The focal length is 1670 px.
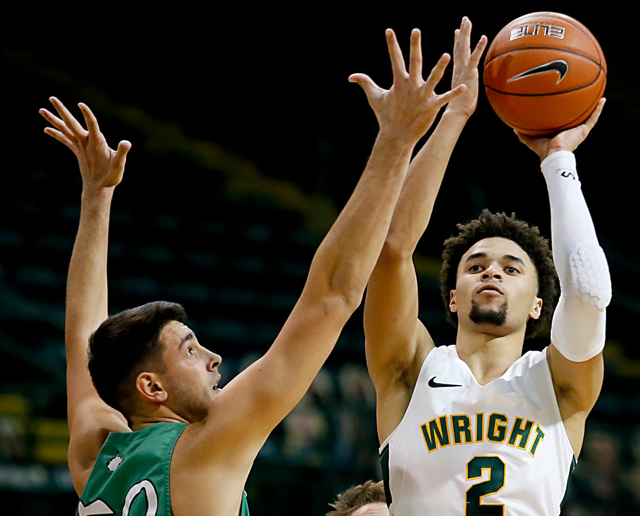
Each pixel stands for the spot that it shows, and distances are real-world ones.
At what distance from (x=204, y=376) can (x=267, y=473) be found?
8840 millimetres

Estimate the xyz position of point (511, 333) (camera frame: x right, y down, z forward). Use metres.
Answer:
(0.72, 0.28, 6.29)

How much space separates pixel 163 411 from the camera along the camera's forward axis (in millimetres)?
5715

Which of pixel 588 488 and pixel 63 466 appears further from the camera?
pixel 588 488

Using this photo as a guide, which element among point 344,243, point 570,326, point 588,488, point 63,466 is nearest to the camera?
point 344,243

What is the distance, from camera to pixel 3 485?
505 inches

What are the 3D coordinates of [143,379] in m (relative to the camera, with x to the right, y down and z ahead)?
(-0.59, 0.41, 5.63)

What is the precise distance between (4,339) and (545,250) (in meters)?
9.98

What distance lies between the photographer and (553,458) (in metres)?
5.62

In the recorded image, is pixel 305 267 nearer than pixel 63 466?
No

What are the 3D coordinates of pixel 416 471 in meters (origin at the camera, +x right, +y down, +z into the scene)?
(0.33, 0.73, 5.67)

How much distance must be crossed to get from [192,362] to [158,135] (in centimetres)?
1908

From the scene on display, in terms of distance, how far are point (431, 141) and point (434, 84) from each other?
1.62m

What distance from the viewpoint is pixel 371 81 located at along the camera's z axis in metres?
4.75

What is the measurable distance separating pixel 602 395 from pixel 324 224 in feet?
19.2

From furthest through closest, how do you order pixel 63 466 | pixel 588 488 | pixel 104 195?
pixel 588 488, pixel 63 466, pixel 104 195

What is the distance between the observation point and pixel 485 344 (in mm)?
6254

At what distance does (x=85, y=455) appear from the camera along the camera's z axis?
6.07 m

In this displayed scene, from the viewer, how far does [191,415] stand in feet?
18.7

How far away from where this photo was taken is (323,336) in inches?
187

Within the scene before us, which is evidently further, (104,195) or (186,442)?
(104,195)

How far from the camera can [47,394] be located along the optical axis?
14516 mm

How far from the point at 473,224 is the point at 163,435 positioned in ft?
6.50
